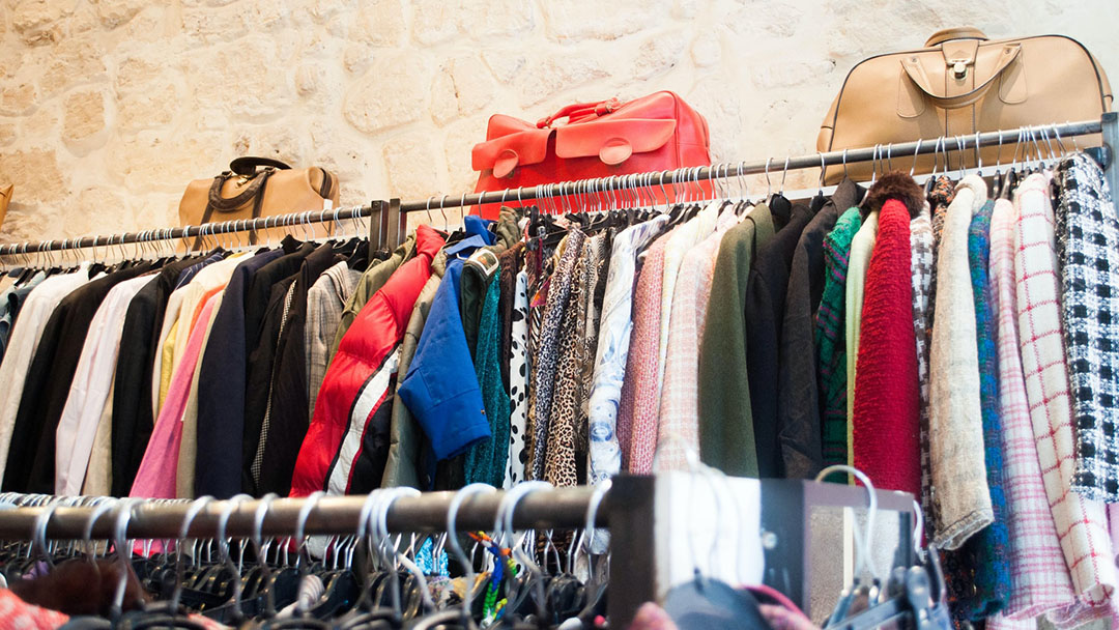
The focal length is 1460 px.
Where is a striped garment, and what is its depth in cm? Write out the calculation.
Pixel: (1020, 451)
Opposite edges: (996, 203), (1033, 622)
Size in the image = √((1033 − 996)² + (622 − 203)²) = 421 px
Physical size ≈ 74.3 cm
Distance = focal length × physical size ÷ size in the image = 1460 × 74.3 ÷ 421 = 257.7 cm
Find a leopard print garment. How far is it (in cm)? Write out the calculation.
Pixel: (551, 347)
Opposite edges: (534, 477), (572, 231)
Size in the image = √((572 − 534)² + (477 − 231)²) = 249 px
Physical size ≈ 52.3 cm
Distance = focal length × physical size ÷ size in the image = 1460 × 52.3 ÷ 249 = 306.7 cm
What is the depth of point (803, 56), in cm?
393.4
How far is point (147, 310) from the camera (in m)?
3.468
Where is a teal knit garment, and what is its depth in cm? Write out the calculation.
Pixel: (491, 396)
Opposite edges: (489, 484), (491, 280)
Size in the image = √((491 − 489)² + (484 − 280)²) = 204 px
Physical size ≈ 42.5 cm
Distance = focal length × physical size ÷ size in the image = 1460 × 42.5 ÷ 204 = 304.2 cm
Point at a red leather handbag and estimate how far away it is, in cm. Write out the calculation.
Pixel: (590, 143)
Opposite edges: (474, 164), (707, 123)
Size in the image = √((707 − 474)² + (164 − 123)²) = 237 px
Physical size ≈ 57.6 cm
Distance = focal length × physical size ÷ size in the image = 1460 × 57.6 ÷ 237 = 354.8 cm
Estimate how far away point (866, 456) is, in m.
2.618
